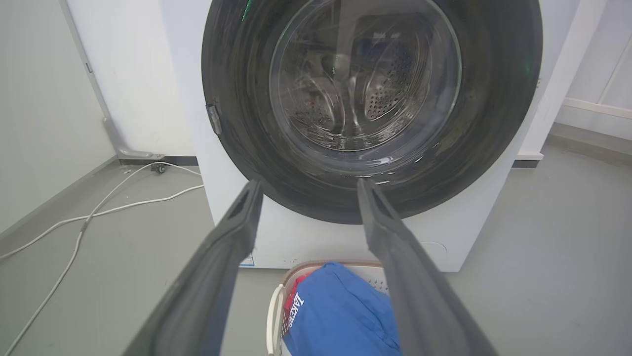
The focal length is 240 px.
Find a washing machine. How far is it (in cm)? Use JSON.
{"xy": [343, 90], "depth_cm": 43.5}
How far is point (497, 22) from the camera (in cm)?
30.5
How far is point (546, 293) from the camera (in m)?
0.594
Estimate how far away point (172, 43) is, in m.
0.357
